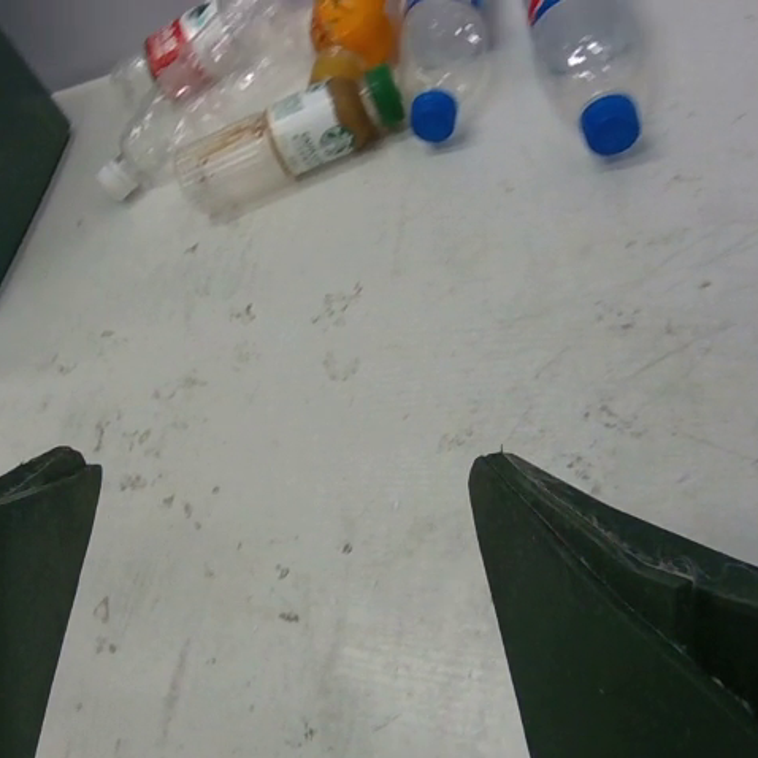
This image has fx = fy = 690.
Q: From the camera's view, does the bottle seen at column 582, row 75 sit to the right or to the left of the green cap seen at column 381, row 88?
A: right
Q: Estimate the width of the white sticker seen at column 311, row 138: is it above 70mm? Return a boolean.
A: false
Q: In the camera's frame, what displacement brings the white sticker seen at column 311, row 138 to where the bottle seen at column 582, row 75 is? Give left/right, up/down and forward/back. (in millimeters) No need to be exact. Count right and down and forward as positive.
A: 155, -10, -80
